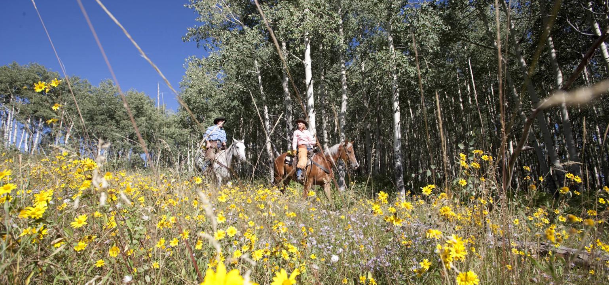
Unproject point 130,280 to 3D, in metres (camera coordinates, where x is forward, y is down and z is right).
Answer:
(1.29, 0.70, -0.88)

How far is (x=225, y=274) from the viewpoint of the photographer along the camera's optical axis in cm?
57

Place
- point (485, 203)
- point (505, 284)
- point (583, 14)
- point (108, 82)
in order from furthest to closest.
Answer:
point (108, 82) → point (583, 14) → point (485, 203) → point (505, 284)

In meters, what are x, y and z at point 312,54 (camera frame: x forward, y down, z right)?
(15.03, -5.12, 0.42)

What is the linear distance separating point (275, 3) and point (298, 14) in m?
4.33

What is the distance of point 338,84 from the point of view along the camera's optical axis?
18137 mm

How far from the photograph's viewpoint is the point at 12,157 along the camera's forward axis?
17.9 ft

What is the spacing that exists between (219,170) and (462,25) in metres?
10.9

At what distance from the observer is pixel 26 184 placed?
2.04 metres

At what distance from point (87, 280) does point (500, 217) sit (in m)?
3.14

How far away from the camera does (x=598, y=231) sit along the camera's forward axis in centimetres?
227

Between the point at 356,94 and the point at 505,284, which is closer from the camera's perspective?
the point at 505,284

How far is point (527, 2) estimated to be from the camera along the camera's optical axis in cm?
1311

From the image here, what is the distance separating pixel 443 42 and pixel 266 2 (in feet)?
29.6

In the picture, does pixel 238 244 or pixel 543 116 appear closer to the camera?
pixel 238 244

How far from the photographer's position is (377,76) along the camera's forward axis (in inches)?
378

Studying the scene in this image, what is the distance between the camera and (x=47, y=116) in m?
3.22

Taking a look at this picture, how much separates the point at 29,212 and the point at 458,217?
2.52 m

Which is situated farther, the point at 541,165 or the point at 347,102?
the point at 347,102

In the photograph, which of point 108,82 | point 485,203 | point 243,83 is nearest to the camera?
point 485,203

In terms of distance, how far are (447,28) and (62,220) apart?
10.3 m

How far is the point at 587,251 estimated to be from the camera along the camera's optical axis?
6.73 feet

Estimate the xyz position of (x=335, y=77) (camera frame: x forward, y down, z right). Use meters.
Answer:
(17.86, -4.47, 2.11)
